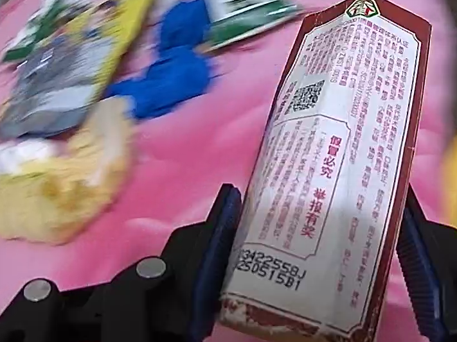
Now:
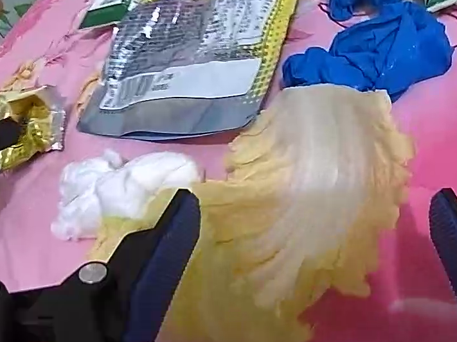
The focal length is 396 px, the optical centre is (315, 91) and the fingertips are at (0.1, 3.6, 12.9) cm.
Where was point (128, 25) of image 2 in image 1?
[30, 62]
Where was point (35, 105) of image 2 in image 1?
out of view
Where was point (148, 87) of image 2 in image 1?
[36, 104]
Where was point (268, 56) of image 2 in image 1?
[101, 83]
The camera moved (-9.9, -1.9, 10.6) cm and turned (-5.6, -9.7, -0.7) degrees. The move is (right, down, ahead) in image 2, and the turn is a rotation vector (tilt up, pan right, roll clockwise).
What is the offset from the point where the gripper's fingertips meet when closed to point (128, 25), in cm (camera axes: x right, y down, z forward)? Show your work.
In image 1: (30, 62)
Lens distortion: too large to triangulate
Depth: about 27.8 cm
Right of the camera: about -14.4 cm
Down from the camera: about -5.1 cm
Offset = (right, down, depth) - fingertips = (-14.4, -5.1, 27.8) - (0.1, 3.6, 12.9) = (-14.5, -8.7, 14.9) cm
Between the fingers? no
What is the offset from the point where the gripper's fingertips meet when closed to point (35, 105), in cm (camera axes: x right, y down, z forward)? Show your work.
In image 1: out of view, so can't triangulate
Depth: about 25.1 cm
Right of the camera: about -21.8 cm
Down from the camera: about 1.1 cm
Offset = (right, down, depth) - fingertips = (-21.8, 1.1, 25.1) - (0.1, 3.6, 12.9) = (-21.9, -2.5, 12.2) cm
Between the fingers? no
